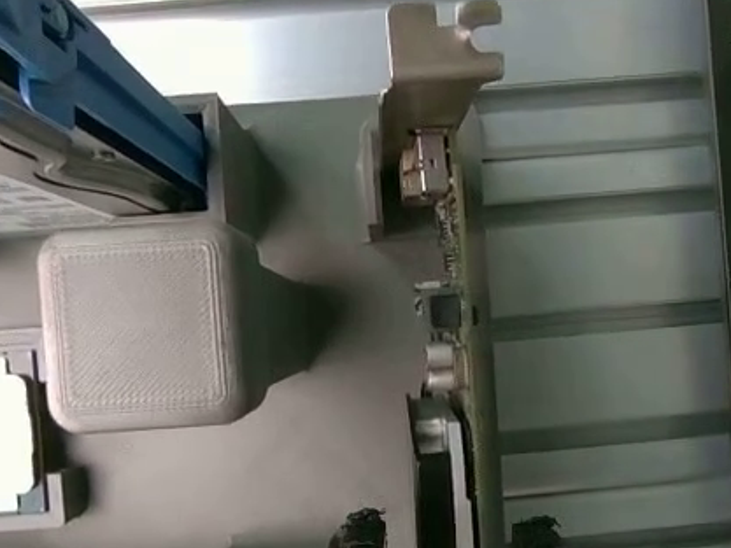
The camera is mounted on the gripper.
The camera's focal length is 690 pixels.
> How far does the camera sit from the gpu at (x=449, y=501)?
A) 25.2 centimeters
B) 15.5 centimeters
B)
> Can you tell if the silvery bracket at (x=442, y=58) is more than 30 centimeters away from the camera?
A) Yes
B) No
B)
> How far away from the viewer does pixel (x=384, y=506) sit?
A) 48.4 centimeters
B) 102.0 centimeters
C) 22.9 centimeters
C)
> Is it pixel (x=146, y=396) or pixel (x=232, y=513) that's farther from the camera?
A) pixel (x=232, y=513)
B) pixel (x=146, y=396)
A)
